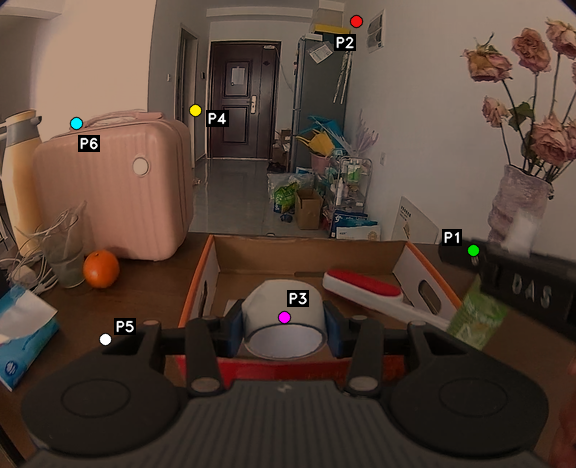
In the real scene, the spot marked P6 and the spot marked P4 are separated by 1891 millimetres, point to point.
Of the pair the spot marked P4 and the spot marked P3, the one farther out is the spot marked P4.
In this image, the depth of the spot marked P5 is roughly 279 millimetres.
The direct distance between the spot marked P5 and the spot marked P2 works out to 3192 millimetres.
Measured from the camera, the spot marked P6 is 2102 millimetres away.
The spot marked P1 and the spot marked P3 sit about 113 millimetres from each other.
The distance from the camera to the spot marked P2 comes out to 2141 millimetres.
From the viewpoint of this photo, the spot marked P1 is 129 millimetres away.
